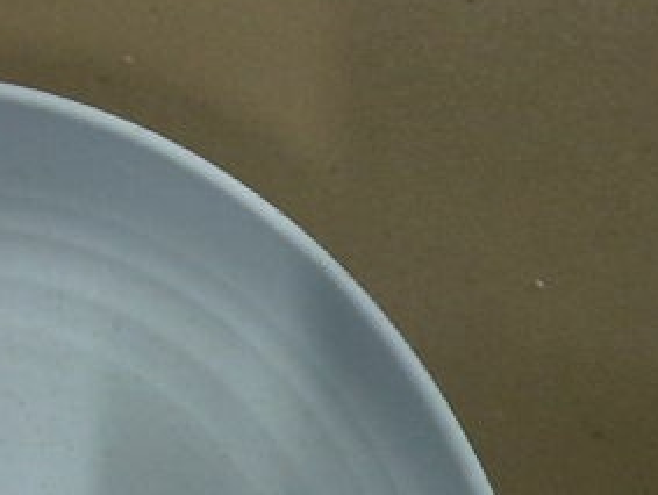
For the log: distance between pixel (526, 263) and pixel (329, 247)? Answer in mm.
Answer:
about 37 millimetres
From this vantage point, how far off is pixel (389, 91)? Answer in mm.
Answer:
about 202 millimetres
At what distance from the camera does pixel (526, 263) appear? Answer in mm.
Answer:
about 193 millimetres
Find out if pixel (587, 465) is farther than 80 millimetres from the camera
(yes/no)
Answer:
yes
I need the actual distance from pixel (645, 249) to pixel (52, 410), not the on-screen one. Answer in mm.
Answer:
about 112 millimetres
